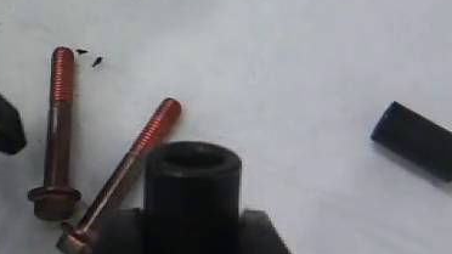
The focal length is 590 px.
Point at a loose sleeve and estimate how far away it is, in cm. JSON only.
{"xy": [421, 141], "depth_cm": 23.2}
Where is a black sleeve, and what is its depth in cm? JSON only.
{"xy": [190, 241], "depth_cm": 10.6}
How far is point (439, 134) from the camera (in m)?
0.231
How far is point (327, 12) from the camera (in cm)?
26.5
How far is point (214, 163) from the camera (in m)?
0.113
